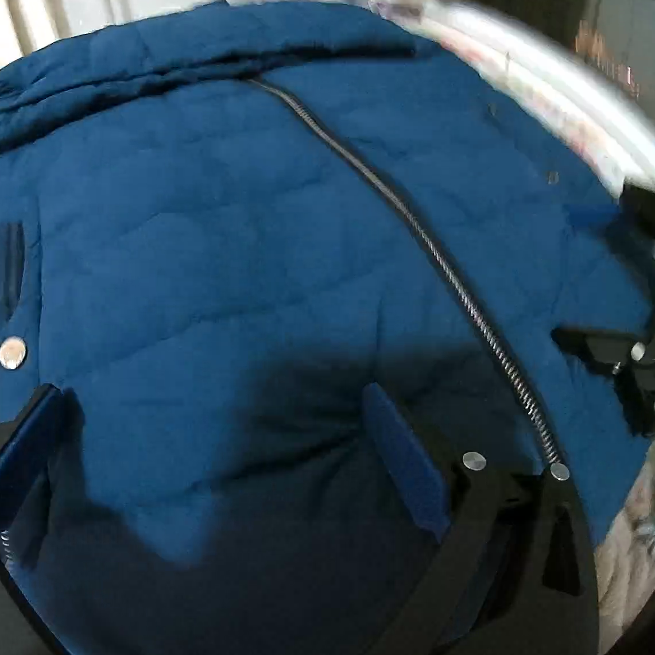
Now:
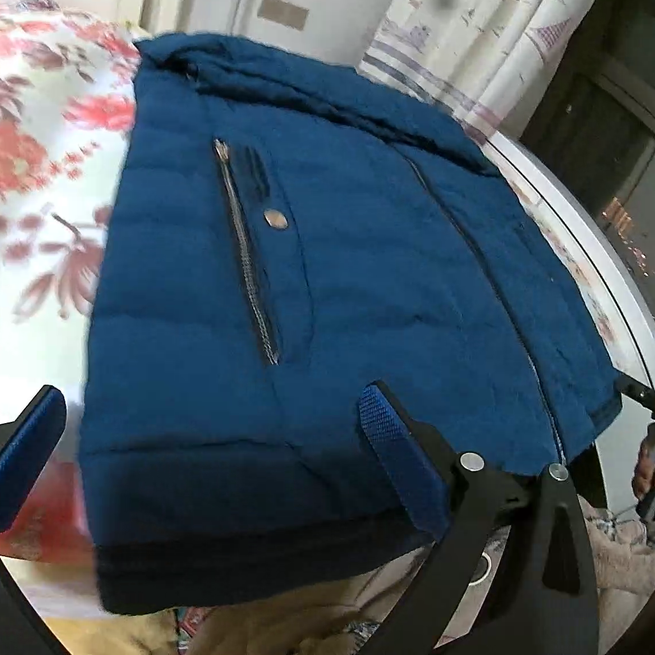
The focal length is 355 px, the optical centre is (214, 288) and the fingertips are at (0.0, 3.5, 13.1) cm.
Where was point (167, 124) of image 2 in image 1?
out of view
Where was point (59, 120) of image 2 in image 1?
out of view
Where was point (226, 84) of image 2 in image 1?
[6, 134]
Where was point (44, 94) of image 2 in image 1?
out of view
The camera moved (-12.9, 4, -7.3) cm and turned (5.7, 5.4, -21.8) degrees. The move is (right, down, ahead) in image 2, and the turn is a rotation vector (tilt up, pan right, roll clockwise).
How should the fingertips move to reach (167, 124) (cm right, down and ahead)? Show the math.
In image 1: out of view, so can't triangulate
Estimated depth: about 22.9 cm
Right of the camera: about -3.2 cm
Down from the camera: about -11.5 cm
Offset = (right, down, depth) - fingertips = (-3.2, -11.5, 22.9) - (0.0, 3.5, 13.1) = (-3.2, -15.0, 9.8) cm
Would closing now pinch that exact spot? no
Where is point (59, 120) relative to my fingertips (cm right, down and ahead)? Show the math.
In image 1: out of view, so can't triangulate
Estimated depth: about 22.8 cm
Right of the camera: about -11.7 cm
Down from the camera: about -12.7 cm
Offset = (right, down, depth) - fingertips = (-11.7, -12.7, 22.8) - (0.0, 3.5, 13.1) = (-11.7, -16.2, 9.7) cm
Would closing now pinch that exact spot? no
